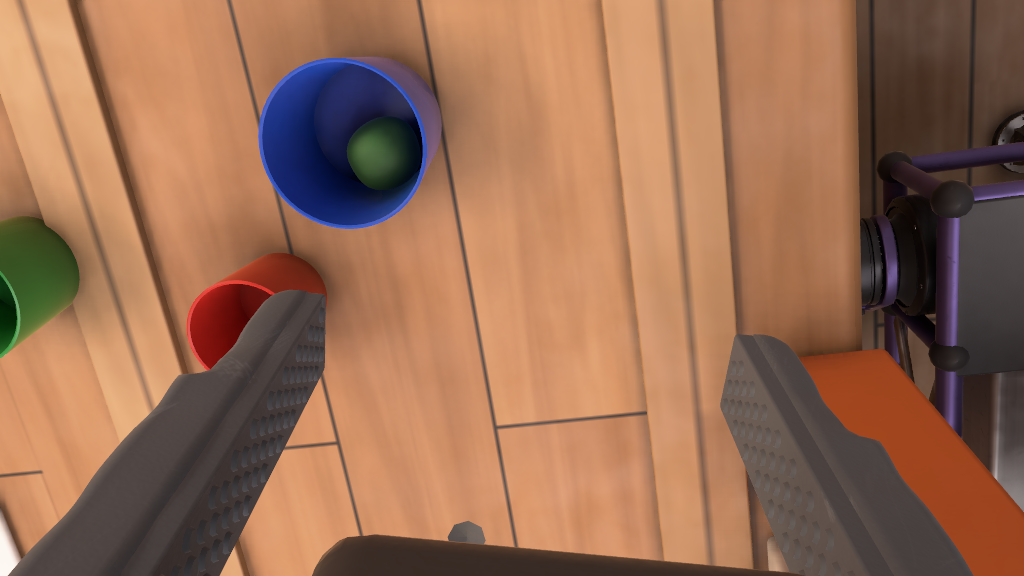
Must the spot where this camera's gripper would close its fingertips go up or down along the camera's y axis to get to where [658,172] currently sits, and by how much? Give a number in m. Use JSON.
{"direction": "up", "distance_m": 0.079}

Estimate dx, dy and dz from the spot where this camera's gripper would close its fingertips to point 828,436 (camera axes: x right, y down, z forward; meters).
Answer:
(0.046, 0.010, -0.040)

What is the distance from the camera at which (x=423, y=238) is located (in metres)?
0.517

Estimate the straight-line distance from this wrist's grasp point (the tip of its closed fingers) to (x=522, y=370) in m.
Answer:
0.375

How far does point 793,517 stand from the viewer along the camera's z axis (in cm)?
12.5

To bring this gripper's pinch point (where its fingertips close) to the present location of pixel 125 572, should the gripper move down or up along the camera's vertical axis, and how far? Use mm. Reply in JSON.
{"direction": "down", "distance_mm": 18}

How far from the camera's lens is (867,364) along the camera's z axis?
496 millimetres

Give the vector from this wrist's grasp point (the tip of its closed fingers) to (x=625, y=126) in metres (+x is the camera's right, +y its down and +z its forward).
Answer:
(0.062, -0.105, 0.308)

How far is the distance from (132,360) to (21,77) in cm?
18.6

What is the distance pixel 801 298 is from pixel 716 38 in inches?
6.49

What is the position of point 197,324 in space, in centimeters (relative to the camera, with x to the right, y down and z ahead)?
(-18.1, 2.1, 48.0)

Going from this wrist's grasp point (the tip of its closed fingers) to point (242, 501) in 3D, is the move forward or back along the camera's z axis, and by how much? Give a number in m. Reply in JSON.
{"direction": "back", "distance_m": 0.048}

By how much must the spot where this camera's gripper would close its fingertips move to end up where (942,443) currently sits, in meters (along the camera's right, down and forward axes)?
(0.207, 0.063, 0.239)

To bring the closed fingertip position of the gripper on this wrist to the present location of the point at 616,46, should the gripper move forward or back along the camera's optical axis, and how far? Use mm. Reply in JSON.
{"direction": "forward", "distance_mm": 294}

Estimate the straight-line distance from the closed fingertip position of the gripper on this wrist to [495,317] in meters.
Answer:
0.362

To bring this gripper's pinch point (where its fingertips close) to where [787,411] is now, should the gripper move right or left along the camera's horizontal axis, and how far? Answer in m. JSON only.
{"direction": "right", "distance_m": 0.042}

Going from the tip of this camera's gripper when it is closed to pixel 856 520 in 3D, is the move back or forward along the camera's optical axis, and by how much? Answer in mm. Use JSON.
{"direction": "back", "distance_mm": 58}

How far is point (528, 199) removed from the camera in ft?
1.651

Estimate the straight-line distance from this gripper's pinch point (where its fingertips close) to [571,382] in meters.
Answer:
0.378

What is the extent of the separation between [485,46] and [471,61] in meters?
0.012
